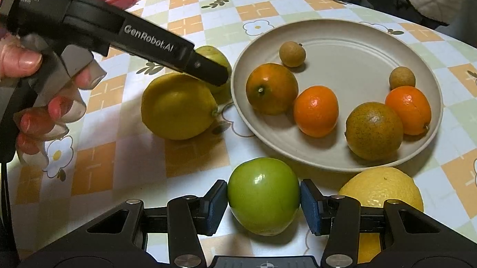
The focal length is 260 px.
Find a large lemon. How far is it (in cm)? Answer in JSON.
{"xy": [179, 109], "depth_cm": 18.9}
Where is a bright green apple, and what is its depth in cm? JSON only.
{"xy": [264, 195], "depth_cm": 12.8}
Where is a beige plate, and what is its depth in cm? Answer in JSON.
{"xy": [345, 37], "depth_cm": 27.8}
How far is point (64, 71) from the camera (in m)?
0.14
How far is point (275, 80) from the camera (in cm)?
19.6
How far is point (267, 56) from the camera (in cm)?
26.7
